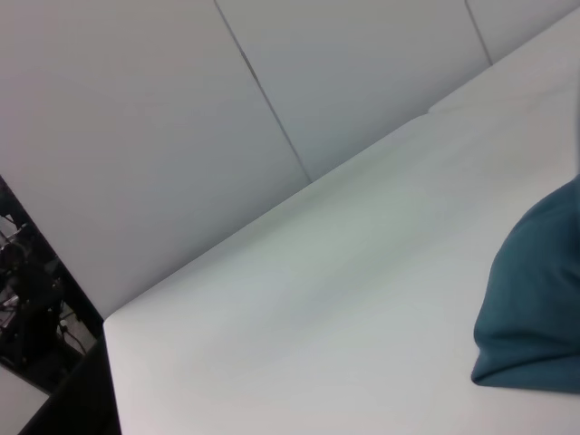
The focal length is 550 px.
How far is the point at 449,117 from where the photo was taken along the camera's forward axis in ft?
2.629

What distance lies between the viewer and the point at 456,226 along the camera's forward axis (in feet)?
1.502

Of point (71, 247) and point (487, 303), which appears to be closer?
point (487, 303)

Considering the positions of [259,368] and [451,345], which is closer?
[451,345]

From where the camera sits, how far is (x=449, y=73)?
1001mm

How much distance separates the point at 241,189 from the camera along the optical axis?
0.897 metres

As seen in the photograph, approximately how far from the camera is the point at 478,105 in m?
0.776

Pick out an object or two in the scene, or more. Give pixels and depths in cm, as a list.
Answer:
- grey panelled wall (181,109): 85.6 cm

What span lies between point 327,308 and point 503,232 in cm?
14.5

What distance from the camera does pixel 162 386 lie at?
464 millimetres

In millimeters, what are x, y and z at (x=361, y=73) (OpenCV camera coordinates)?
(114, -252, 948)

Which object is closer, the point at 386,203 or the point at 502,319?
the point at 502,319

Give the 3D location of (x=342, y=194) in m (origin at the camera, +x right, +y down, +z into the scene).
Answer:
(0.062, -0.034, 0.723)

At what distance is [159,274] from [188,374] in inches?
15.58

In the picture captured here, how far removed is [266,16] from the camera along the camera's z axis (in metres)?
0.887

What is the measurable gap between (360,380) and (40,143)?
24.62 inches

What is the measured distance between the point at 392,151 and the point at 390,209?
0.238m

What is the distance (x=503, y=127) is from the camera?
632 mm
